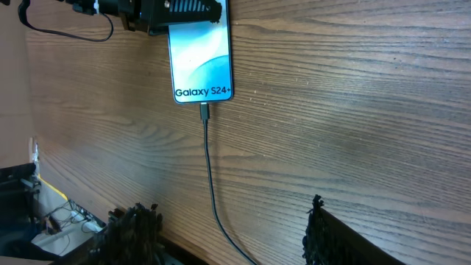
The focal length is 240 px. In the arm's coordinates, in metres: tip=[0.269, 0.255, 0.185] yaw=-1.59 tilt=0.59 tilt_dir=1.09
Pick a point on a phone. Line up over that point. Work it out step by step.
Phone: at (199, 39)
Where the gripper would land: (326, 137)
Offset right in the image ≈ -0.159 m
Offset up in the image ≈ 0.113 m
Image right, in the arm's axes = (cos(yaw), sin(yaw)) = (cos(-1.59), sin(-1.59)) = (-0.019, -1.000)
Image up, in the arm's axes = (-sin(yaw), cos(yaw)) = (1.000, -0.019)
Move = offset right · image right + offset up · image up = -0.159 · (-0.019, -1.000) + 0.113 · (1.000, -0.019) = (0.116, 0.157) m
Target = tip + move = (0.269, 0.255) + (0.116, 0.157) = (0.385, 0.412) m
Length of the move = √(0.116² + 0.157²) = 0.195 m
Already lined up (within 0.02 m)? 0.195 ≥ 0.02, so no
